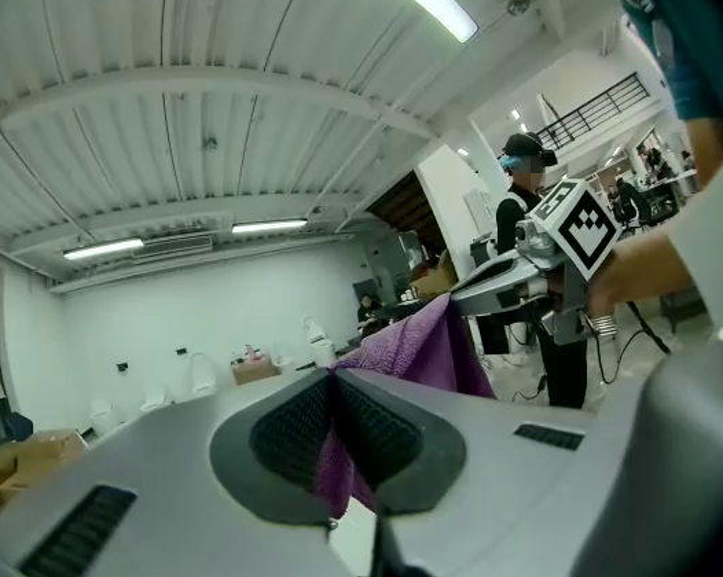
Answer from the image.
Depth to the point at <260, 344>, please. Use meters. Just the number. 3.83
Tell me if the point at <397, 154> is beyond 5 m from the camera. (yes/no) no
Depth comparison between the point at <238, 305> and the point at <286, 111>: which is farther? point at <238, 305>
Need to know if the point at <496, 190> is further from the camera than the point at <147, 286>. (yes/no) no
